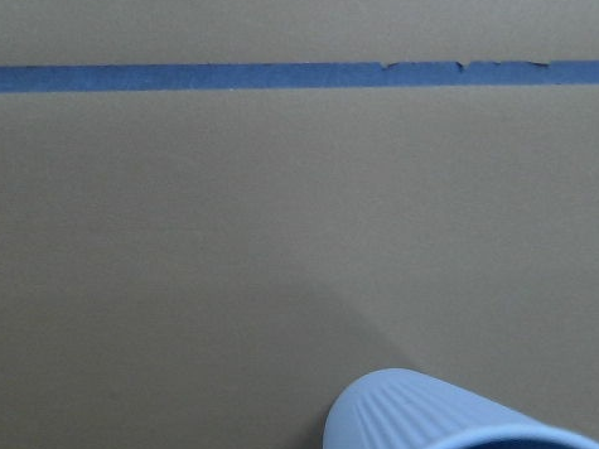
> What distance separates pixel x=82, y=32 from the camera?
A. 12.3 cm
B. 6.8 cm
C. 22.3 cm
C. 22.3 cm
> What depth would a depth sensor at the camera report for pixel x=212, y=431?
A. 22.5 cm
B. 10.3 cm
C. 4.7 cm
A. 22.5 cm
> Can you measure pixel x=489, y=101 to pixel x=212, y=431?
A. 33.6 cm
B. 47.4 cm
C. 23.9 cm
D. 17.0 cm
D. 17.0 cm
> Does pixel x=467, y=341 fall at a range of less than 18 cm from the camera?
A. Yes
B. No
B. No
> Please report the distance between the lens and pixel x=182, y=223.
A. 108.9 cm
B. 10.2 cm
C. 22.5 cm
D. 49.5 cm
C. 22.5 cm
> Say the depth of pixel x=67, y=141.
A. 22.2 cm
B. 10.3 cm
A. 22.2 cm
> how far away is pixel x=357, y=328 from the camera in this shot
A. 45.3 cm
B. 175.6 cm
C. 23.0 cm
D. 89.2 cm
C. 23.0 cm
